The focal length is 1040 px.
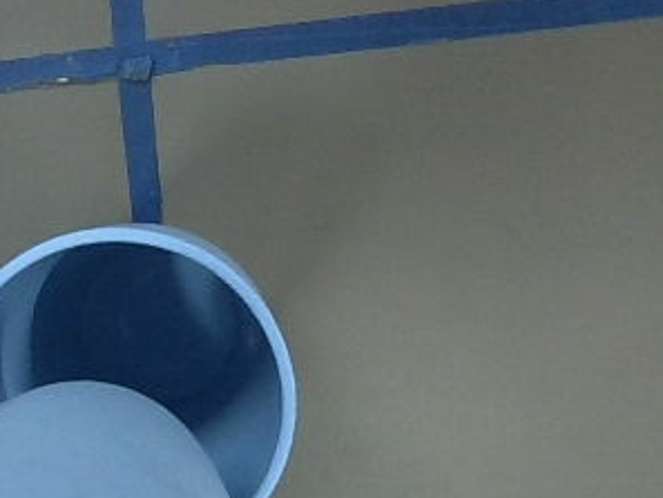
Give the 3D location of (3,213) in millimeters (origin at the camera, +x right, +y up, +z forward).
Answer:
(-103, 12, 319)

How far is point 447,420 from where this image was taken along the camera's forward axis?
0.335 m

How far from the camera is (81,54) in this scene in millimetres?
316

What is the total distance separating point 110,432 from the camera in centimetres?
18.5

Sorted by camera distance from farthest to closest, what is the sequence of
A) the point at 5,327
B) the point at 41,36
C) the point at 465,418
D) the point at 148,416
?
the point at 465,418
the point at 41,36
the point at 5,327
the point at 148,416

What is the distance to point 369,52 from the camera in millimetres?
321

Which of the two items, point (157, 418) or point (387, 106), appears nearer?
point (157, 418)

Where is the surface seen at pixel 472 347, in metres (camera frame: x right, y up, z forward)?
(0.044, -0.031, 0.332)

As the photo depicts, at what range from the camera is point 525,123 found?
1.068 ft

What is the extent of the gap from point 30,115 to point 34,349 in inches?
3.11

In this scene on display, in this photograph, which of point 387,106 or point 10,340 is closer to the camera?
point 10,340

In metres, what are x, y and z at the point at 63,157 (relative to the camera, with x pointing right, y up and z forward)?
(-0.083, 0.029, 0.319)

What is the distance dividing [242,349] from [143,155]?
0.221 feet

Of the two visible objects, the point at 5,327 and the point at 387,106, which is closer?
the point at 5,327

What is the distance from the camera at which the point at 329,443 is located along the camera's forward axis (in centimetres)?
33.3

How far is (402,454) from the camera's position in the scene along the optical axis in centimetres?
33.5

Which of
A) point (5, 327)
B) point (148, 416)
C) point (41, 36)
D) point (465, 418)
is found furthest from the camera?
point (465, 418)

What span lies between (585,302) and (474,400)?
0.148 ft

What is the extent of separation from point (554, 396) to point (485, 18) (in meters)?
0.117

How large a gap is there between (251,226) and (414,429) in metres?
0.083

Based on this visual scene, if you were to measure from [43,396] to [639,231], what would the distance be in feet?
0.654

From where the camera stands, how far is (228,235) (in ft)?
1.064

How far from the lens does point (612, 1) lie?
12.73 inches
